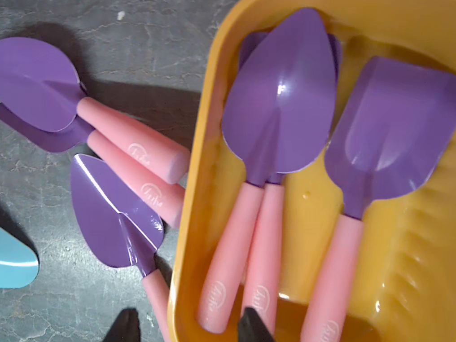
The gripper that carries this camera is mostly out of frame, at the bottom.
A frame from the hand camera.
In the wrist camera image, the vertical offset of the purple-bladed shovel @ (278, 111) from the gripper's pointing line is 0.02 meters up.
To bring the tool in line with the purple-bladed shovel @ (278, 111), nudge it right.
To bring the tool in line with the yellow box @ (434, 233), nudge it right.
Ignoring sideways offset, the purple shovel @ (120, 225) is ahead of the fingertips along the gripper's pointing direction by 0.15 meters.
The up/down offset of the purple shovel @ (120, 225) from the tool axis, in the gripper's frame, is 0.09 meters down.
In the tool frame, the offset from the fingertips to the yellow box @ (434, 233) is 0.16 meters right, 0.04 meters down and 0.09 meters forward.
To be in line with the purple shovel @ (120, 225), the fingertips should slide 0.06 meters left.
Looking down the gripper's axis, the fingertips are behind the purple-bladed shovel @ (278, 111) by 0.14 meters.
